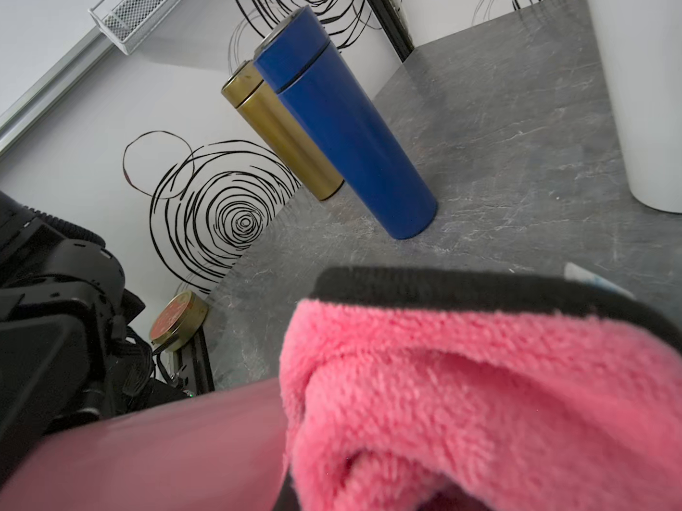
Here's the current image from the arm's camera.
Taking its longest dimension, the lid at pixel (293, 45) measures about 6.0 centimeters.
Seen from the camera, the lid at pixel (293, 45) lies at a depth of 24.6 centimeters.
